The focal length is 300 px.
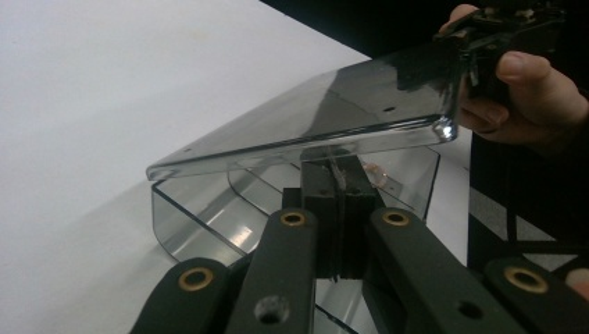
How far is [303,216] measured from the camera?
0.08 meters

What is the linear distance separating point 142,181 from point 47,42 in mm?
189

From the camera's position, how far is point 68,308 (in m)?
0.13

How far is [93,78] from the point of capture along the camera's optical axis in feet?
0.82

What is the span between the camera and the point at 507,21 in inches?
9.00

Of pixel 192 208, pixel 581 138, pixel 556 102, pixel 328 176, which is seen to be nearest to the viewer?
pixel 328 176

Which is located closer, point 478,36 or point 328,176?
point 328,176

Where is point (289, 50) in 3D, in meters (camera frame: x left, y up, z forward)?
(0.007, 0.169, 0.439)

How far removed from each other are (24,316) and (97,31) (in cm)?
28.9

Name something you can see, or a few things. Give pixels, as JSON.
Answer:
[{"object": "lid", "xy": [334, 105]}]

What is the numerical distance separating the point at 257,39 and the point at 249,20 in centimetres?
7.7

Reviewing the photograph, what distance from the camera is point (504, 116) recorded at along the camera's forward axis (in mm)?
266

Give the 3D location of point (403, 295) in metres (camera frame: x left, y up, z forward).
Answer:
(-0.021, -0.025, 0.057)

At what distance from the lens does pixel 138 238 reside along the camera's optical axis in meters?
0.16

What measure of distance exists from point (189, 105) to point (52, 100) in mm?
97

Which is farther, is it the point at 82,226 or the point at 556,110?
the point at 556,110

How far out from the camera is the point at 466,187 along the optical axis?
308 mm

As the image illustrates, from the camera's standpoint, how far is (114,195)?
6.95 inches
